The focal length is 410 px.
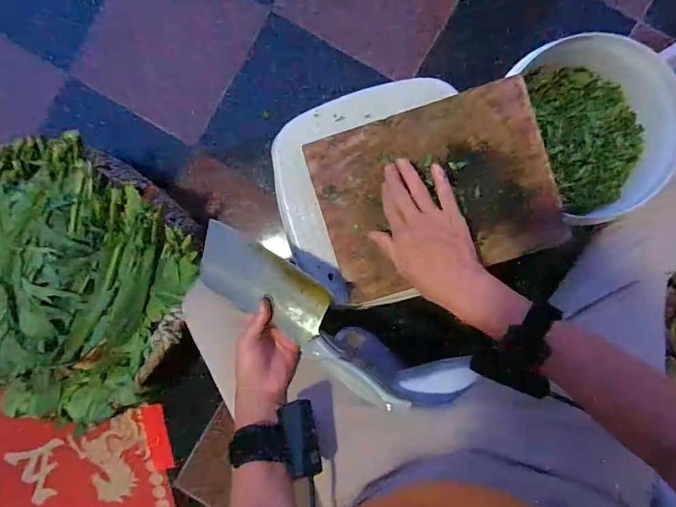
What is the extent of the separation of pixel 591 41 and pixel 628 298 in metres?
0.383

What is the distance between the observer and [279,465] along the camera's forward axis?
0.408 m

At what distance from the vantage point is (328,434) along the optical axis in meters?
0.455

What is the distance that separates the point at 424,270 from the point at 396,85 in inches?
8.81

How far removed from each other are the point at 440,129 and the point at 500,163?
0.260 feet

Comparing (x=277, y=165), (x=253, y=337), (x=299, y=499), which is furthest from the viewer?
(x=277, y=165)

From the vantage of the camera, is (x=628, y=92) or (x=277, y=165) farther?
(x=628, y=92)

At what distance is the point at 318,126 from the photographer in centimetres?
49.7

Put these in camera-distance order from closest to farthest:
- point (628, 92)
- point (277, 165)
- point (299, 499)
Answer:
point (299, 499), point (277, 165), point (628, 92)

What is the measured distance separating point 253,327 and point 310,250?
0.118m

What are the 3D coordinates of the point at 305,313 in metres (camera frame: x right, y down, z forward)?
(-0.036, 0.065, 0.442)

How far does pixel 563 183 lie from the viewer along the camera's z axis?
1.867ft

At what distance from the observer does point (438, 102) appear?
1.552 feet

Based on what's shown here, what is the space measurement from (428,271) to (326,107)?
0.780ft

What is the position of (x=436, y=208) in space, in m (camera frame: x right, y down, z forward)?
(0.099, -0.045, 0.410)

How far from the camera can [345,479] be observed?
1.436ft

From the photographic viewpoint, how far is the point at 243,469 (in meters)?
0.393

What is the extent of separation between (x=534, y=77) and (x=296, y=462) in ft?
1.977

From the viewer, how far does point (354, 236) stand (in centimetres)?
48.8

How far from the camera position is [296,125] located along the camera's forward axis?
1.634ft

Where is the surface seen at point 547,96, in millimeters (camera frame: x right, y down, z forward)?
(302, -225, 586)

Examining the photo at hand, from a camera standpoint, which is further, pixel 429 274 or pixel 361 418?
pixel 361 418

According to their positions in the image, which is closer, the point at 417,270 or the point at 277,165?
the point at 417,270
